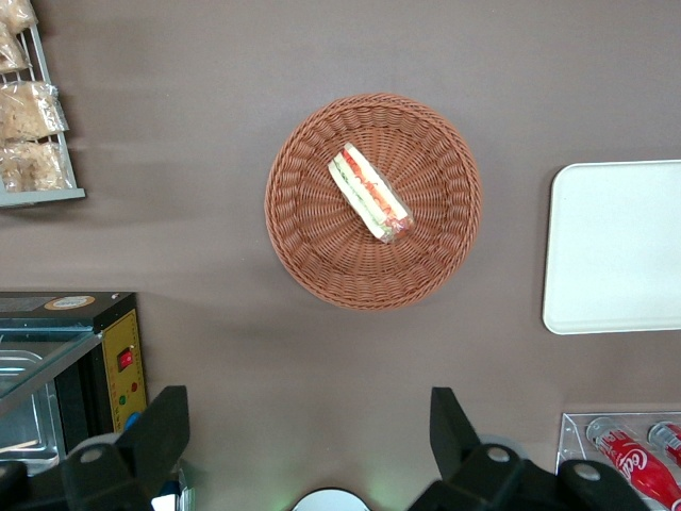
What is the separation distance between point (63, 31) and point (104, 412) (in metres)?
0.517

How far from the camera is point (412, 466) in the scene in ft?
2.336

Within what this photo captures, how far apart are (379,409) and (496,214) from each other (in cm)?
36.6

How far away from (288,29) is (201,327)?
456mm

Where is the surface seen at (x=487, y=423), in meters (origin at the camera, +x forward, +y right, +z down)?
(0.695, 0.244, 0.274)

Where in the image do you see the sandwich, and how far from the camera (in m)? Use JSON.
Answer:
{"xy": [368, 193], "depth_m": 0.513}

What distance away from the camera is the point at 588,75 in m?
0.576

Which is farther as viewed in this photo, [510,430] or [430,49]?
[510,430]

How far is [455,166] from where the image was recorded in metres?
0.562

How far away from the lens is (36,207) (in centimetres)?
60.9

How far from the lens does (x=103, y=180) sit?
1.973ft

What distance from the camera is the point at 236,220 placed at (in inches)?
24.24

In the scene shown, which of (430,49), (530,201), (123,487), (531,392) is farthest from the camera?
(531,392)

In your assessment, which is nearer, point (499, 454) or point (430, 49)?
point (499, 454)

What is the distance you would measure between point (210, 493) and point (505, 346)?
56.7cm

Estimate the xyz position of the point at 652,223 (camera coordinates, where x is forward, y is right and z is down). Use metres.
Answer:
(0.621, 0.468, -0.058)

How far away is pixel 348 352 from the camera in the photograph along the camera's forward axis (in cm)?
66.4

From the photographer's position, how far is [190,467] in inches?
27.84

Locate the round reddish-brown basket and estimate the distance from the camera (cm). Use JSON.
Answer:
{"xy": [310, 245], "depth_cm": 61.1}

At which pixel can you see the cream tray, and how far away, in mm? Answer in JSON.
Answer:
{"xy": [617, 245], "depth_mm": 628}
